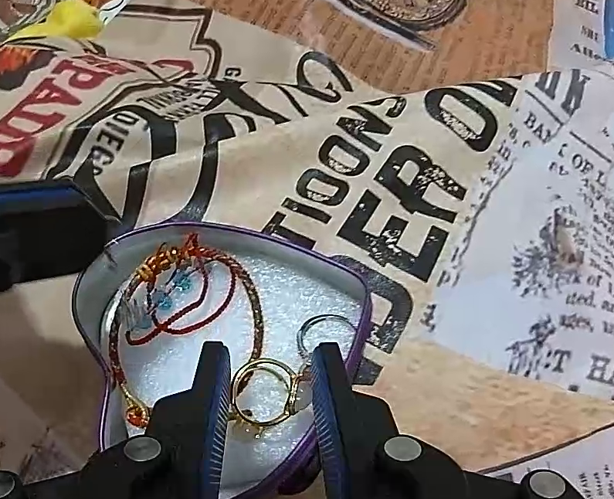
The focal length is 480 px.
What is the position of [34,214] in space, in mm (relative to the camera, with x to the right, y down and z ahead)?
(-56, -7, 86)

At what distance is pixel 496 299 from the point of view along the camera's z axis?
0.596ft

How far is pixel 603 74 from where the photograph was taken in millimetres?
256

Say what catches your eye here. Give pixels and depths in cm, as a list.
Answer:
- jewelry tin (358, 295): 15.2 cm

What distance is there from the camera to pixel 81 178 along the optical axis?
0.197 meters

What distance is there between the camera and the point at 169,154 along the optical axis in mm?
210

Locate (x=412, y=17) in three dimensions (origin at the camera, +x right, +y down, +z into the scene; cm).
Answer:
(9.3, -19.4, 36.3)

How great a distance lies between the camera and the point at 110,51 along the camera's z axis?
35.0 cm

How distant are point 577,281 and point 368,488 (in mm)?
148

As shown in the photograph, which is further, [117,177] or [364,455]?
[117,177]

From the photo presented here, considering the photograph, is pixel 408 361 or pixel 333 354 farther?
pixel 408 361

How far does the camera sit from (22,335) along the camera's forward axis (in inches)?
6.77

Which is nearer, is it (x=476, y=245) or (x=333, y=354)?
(x=333, y=354)

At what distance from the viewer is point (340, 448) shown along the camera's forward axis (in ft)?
0.265

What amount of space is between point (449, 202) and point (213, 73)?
0.226 metres

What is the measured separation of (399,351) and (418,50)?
278mm

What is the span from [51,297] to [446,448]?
0.165m

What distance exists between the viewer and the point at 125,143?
0.683ft
